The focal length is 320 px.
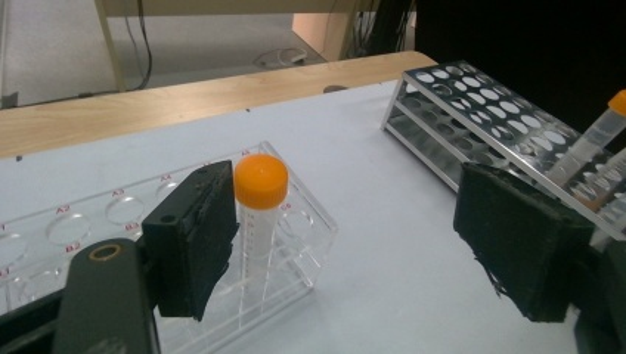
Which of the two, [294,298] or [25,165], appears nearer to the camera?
[294,298]

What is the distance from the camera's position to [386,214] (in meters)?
0.281

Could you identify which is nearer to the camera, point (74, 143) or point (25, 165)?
point (25, 165)

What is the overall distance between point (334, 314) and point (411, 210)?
124 millimetres

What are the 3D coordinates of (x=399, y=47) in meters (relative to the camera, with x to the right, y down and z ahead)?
(0.394, -0.589, 1.455)

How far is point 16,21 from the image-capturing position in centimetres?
170.6

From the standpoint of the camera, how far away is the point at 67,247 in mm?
142

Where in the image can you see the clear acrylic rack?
[296,250]

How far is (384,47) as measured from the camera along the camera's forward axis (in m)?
1.426

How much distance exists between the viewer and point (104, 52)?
163.1 cm

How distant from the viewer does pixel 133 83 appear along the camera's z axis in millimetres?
1443

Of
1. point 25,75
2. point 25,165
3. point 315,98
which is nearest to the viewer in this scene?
point 25,165

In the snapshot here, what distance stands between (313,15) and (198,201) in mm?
2081

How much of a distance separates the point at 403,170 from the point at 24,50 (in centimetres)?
199.4

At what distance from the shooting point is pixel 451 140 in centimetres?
30.2

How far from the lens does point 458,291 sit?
0.241 meters

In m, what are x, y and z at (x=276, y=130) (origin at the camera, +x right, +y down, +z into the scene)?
(-0.037, -0.049, 0.335)

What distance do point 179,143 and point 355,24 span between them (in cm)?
163.5
